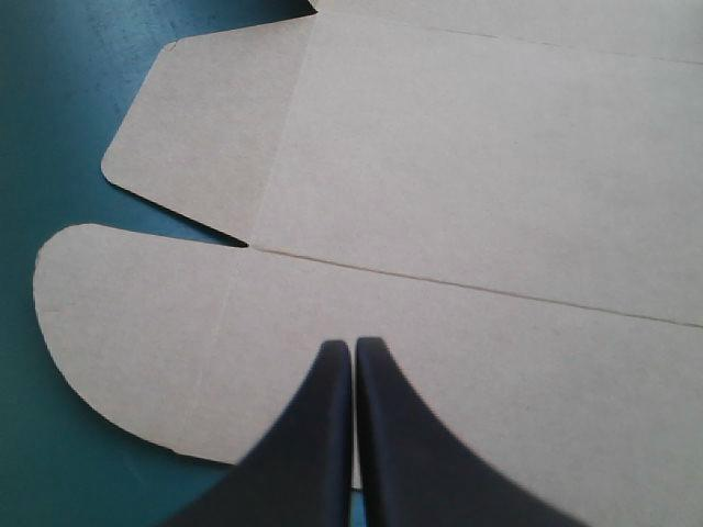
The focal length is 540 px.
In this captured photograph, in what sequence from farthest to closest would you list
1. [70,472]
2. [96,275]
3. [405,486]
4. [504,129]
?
1. [504,129]
2. [96,275]
3. [70,472]
4. [405,486]

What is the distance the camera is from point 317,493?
6.4 cm

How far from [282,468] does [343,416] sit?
0.02m

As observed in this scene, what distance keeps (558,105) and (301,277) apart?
0.20 metres

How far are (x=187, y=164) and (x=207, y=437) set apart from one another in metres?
0.15

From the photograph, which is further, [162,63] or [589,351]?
[162,63]

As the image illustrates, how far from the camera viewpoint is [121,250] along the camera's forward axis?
0.899 feet

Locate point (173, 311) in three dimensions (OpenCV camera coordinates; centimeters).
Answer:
(-8.2, 3.6, 25.8)

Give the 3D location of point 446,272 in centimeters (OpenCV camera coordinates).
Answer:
(5.0, 1.8, 27.3)

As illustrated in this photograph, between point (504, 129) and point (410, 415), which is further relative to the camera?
point (504, 129)

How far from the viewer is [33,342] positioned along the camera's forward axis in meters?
0.25

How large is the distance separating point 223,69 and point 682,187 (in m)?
0.28

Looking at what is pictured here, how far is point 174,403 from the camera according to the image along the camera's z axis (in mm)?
236

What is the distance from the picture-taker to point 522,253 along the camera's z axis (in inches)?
11.07

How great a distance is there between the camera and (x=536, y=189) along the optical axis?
0.994ft

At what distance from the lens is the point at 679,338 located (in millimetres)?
259

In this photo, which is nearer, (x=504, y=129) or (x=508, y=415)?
(x=508, y=415)

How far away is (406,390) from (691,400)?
0.701 ft

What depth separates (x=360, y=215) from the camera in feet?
0.95

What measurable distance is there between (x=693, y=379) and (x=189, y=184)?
0.868ft

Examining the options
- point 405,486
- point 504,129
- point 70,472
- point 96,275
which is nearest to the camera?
point 405,486

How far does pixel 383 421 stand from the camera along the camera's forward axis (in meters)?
0.08

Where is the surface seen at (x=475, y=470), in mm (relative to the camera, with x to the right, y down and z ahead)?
(16, 30, 69)
